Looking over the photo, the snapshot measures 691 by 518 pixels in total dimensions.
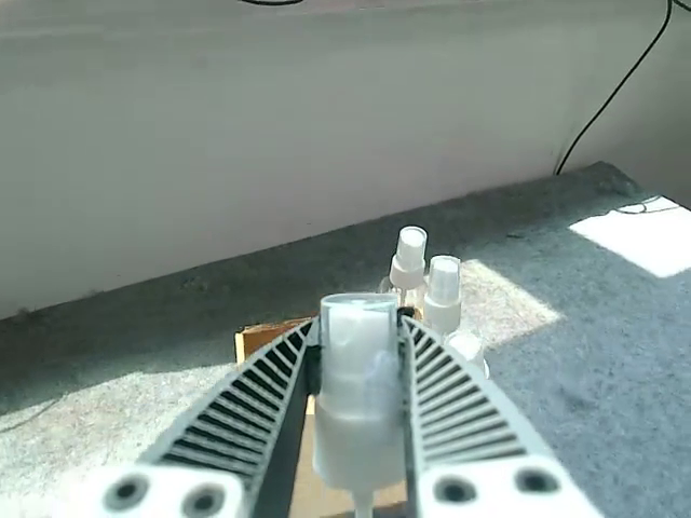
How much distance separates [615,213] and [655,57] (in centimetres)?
22.3

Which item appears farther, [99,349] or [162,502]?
[99,349]

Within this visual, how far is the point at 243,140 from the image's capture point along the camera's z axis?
17.42 inches

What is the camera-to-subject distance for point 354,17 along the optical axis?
0.42 m

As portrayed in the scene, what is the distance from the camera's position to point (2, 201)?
379 mm

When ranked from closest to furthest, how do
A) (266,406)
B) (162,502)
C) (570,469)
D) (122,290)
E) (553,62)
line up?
1. (162,502)
2. (266,406)
3. (570,469)
4. (122,290)
5. (553,62)

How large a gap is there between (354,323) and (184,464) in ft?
0.18

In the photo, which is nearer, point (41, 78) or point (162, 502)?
point (162, 502)

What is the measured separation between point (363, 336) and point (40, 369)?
14.59 inches

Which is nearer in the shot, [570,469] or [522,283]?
[570,469]

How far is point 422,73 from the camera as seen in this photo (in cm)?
48.8

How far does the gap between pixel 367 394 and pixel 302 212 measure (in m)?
0.41

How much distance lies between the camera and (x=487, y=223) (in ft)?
1.88

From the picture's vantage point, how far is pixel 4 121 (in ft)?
1.14

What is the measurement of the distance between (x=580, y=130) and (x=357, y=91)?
357 millimetres

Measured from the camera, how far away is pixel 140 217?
44.1cm

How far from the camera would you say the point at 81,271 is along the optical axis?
443mm

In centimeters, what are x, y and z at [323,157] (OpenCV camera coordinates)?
(-2.2, -10.2, 49.2)

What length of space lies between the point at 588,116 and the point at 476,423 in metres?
0.67

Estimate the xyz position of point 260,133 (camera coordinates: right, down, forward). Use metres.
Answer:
(-0.077, -0.114, 0.446)

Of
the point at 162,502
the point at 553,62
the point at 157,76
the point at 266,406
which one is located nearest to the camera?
the point at 162,502

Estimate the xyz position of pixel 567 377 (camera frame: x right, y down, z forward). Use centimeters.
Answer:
(18.0, 9.7, 39.7)

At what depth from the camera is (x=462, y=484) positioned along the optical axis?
0.08 meters
